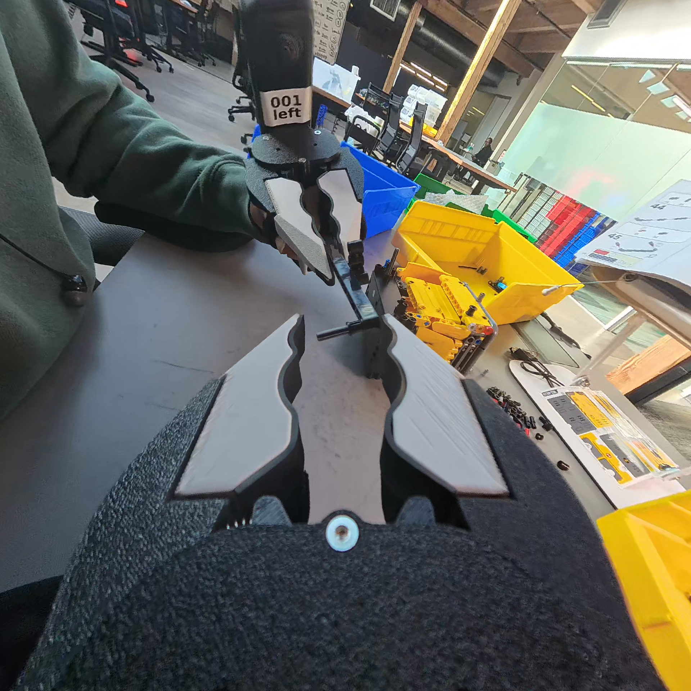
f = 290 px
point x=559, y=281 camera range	0.55 m
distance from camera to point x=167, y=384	0.21 m
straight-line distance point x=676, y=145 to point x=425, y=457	5.30 m
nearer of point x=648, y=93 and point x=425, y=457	Point x=425, y=457
